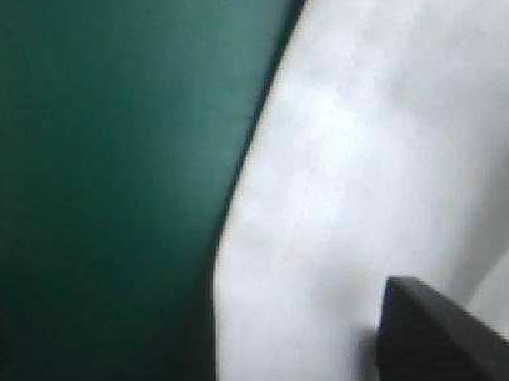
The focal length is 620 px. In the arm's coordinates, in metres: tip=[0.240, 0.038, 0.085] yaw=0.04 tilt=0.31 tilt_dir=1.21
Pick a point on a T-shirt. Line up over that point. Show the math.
T-shirt: pixel (393, 114)
Spot straight below the gripper: (191, 309)
Offset right in the picture: about 0.042 m
Offset up in the picture: about 0.038 m
Picture right, in the arm's axes = (cos(yaw), sin(yaw)) = (cos(0.04), sin(0.04)) = (0.999, 0.040)
Picture up, in the arm's axes = (-sin(yaw), cos(yaw)) = (-0.040, 0.999)
Move = offset right * picture right + offset up * picture up = 0.042 * (0.999, 0.040) + 0.038 * (-0.040, 0.999) = (0.040, 0.040) m
New position = tip + move = (0.240, 0.038) + (0.040, 0.040) = (0.280, 0.078) m
Length of the move = sqrt(0.040^2 + 0.040^2) = 0.057 m
Lined up already (within 0.02 m)? 0.057 >= 0.02, so no
